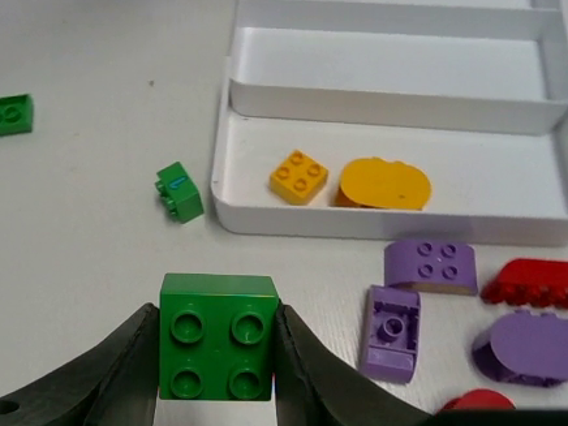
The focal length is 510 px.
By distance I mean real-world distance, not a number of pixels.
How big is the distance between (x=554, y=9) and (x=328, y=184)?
239mm

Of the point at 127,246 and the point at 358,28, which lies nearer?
the point at 127,246

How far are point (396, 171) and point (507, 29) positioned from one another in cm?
19.4

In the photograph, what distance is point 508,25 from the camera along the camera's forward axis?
465 millimetres

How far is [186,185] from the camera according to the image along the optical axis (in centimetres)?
36.5

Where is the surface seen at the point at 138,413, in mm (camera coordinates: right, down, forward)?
(-31, 43, 105)

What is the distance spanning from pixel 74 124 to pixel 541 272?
0.37 meters

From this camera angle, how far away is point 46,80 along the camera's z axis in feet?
1.48

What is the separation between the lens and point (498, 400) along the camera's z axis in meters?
0.30

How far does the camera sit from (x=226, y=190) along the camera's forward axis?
397mm

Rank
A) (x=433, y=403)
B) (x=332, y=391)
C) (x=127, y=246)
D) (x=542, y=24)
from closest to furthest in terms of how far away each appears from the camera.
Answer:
(x=332, y=391) → (x=433, y=403) → (x=127, y=246) → (x=542, y=24)

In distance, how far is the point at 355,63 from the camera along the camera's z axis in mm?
461

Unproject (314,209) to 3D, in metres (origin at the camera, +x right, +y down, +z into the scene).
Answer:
(0.020, -0.002, 0.346)

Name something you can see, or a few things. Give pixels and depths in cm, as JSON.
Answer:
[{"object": "red brick", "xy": [539, 282], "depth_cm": 33.8}, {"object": "square green brick", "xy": [218, 338], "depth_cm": 13.4}, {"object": "white tray", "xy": [416, 218], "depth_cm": 34.9}, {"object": "table", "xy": [57, 266], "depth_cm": 36.5}]

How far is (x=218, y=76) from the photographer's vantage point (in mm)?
457

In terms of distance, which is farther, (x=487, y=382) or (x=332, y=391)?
(x=487, y=382)

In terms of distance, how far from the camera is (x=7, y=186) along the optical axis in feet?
1.30

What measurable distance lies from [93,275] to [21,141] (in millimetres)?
146
